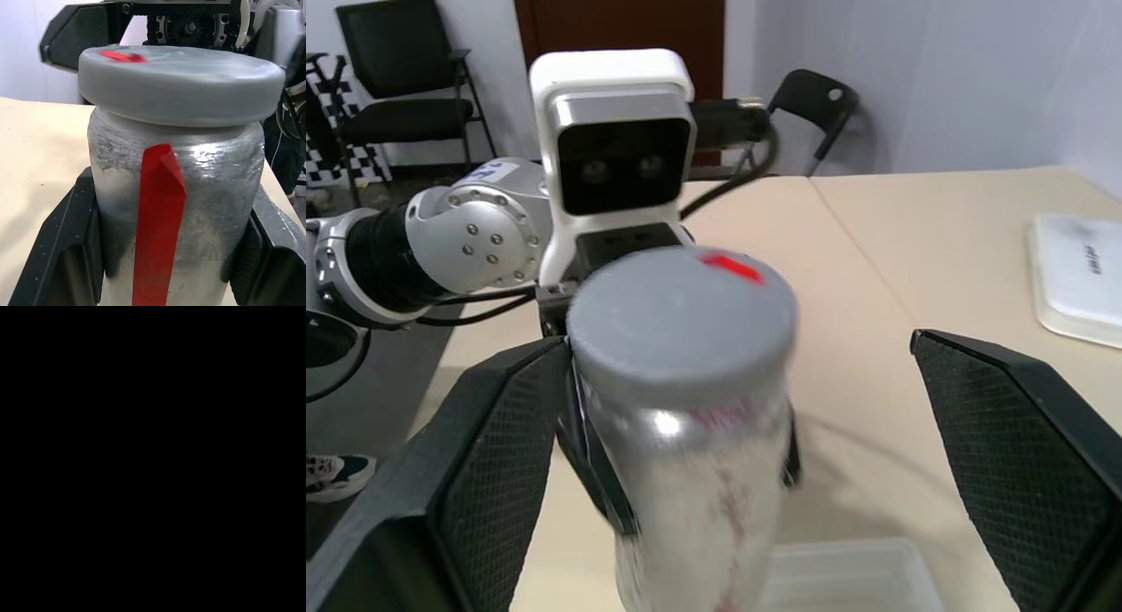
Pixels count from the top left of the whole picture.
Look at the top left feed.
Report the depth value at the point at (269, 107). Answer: That's 5.7 cm.
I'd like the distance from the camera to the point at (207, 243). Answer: Estimated at 6.1 cm.
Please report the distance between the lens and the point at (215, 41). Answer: I'd estimate 13.1 cm.
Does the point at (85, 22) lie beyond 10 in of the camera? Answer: No.
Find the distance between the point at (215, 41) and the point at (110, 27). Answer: Best guess: 5.4 cm.
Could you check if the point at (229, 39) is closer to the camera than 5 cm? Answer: No.
